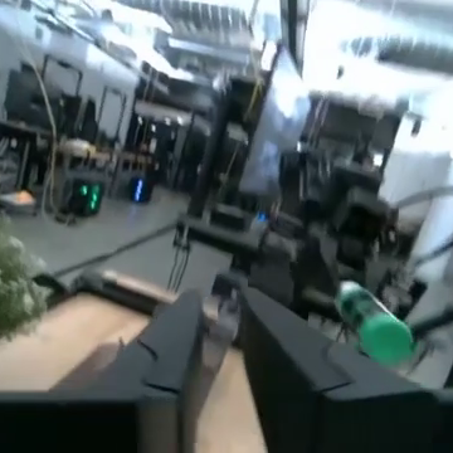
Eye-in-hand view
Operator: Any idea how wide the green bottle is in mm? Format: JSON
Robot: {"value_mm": 30}
